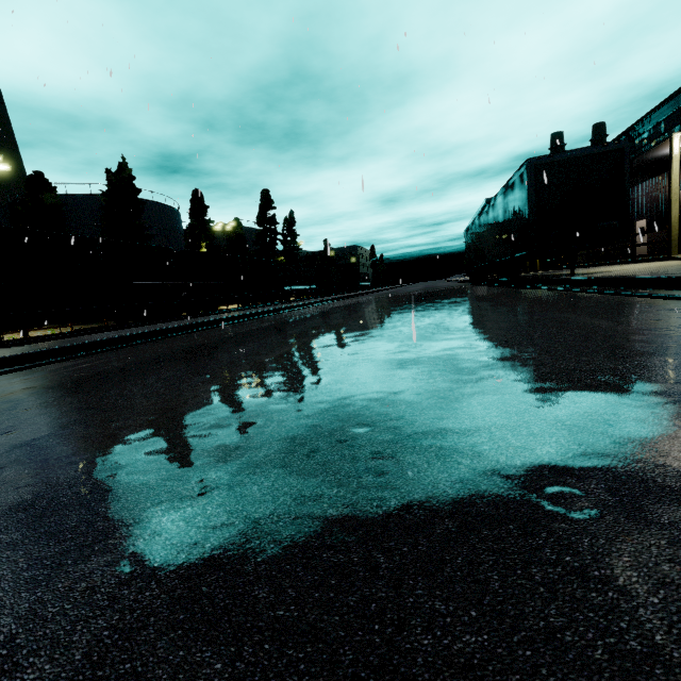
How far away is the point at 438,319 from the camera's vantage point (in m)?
5.93

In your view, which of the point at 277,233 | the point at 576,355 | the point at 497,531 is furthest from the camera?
the point at 277,233

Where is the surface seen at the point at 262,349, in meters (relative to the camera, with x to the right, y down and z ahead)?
(-1.15, 0.13, 5.03)

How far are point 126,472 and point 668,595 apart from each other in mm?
1865

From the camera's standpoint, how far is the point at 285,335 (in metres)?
6.51

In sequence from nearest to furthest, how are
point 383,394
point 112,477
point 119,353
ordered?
point 112,477, point 383,394, point 119,353

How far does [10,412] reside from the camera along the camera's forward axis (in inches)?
120

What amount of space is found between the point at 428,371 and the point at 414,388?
1.41 ft

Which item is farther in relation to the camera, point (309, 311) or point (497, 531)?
point (309, 311)

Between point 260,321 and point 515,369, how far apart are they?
10.6 m

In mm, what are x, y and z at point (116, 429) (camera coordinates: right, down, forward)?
(-1447, 574, 2199)

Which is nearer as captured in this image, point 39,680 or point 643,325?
point 39,680

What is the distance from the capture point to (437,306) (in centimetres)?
872

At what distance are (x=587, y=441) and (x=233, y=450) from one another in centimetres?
152

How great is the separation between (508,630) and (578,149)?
12970 millimetres

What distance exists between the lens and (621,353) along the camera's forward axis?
2449 millimetres

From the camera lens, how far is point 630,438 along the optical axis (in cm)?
130

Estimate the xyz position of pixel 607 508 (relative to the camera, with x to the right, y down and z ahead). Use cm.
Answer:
(75, 47, 96)

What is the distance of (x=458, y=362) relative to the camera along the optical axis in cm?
280

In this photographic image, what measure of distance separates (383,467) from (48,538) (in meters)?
1.17

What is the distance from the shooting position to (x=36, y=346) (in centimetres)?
940

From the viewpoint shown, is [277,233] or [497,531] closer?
[497,531]

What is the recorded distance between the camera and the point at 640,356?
232 cm
